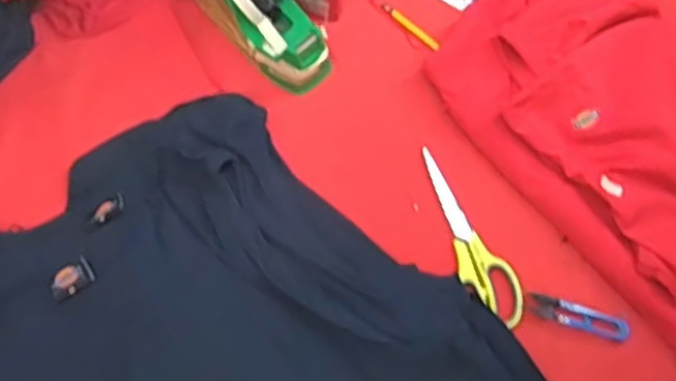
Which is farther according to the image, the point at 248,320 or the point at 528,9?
the point at 528,9

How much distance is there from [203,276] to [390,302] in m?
0.173

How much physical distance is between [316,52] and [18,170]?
1.068ft

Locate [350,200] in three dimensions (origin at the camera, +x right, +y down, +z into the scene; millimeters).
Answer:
(13, 10, 737)

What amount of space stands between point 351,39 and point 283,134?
12.7 centimetres

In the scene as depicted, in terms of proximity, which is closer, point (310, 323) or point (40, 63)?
point (310, 323)

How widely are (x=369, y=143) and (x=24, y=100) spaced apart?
36.1 centimetres

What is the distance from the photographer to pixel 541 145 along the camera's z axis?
728 millimetres

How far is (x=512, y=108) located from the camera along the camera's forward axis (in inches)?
28.80

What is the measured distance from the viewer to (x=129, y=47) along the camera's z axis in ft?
2.521

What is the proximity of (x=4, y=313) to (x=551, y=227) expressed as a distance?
518 millimetres

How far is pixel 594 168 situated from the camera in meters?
0.721

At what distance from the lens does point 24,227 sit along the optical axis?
0.721m

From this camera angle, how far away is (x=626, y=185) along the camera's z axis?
0.710 metres

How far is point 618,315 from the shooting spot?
71.0cm

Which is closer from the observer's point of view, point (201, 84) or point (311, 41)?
point (311, 41)

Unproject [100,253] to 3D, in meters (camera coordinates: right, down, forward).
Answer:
(-0.219, 0.058, 0.680)

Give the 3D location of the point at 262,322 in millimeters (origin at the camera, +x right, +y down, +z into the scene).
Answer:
(-68, 119, 660)

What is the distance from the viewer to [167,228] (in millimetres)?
686

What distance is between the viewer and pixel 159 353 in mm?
652

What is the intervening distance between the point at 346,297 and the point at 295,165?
0.157 m
